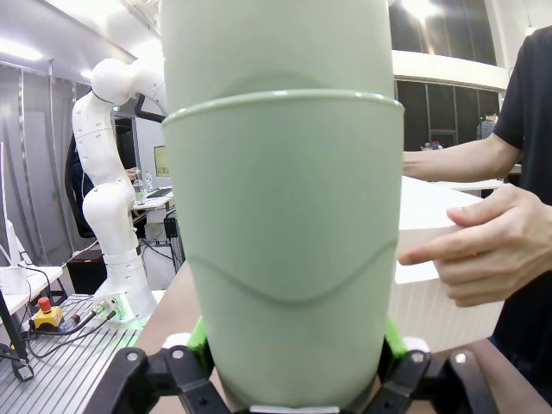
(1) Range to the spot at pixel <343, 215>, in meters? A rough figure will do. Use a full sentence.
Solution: Seen from the camera, the spot at pixel <343, 215> lies at a depth of 0.07 m.
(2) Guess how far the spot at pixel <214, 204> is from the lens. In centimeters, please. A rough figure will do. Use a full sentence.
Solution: The camera sees the spot at pixel <214, 204> at a depth of 7 cm.
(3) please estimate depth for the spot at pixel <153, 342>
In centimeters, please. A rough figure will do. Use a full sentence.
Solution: The range from the camera to the spot at pixel <153, 342> is 54 cm.
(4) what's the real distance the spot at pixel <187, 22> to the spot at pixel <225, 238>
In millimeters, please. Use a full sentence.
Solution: The estimated distance from the spot at pixel <225, 238> to the spot at pixel <187, 22> is 54 mm.
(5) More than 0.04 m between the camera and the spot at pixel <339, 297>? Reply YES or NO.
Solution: YES.
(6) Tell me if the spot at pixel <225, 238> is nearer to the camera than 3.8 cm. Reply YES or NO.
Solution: NO.
